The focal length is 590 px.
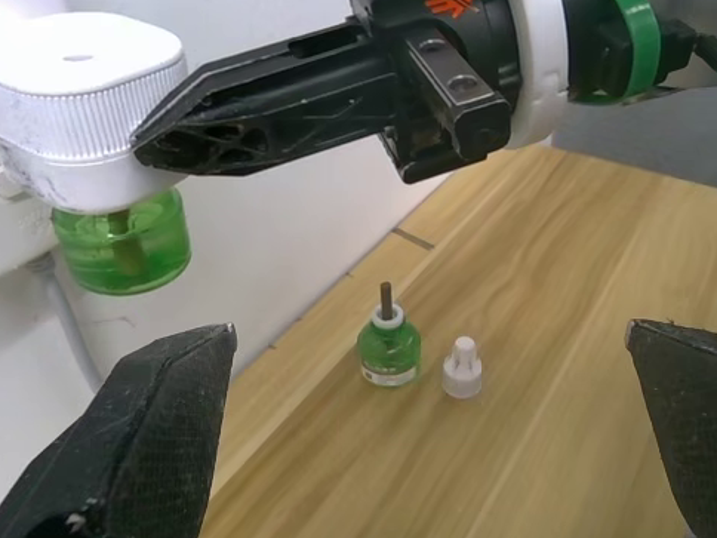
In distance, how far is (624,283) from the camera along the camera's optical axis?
46.8 cm

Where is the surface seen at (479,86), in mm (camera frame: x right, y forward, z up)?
(26, 129, 40)

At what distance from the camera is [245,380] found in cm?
41.9

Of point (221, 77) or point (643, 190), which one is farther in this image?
point (643, 190)

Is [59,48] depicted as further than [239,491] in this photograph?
No

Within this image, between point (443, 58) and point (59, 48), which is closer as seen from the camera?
point (443, 58)

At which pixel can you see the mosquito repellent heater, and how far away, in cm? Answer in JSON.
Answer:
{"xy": [68, 82], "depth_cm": 15.7}

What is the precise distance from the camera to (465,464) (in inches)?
13.64

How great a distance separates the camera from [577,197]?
0.571m

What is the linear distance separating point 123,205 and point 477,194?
17.85 inches

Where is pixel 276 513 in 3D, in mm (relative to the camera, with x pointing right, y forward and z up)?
(-47, 332, -139)

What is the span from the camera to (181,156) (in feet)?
0.531

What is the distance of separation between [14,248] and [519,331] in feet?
1.075

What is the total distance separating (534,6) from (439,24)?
0.078ft

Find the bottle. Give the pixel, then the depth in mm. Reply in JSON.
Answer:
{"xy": [123, 246], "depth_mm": 195}

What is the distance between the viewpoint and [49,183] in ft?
0.555

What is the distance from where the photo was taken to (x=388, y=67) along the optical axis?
6.09 inches

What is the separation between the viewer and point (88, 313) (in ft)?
0.962

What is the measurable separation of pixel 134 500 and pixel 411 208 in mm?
517
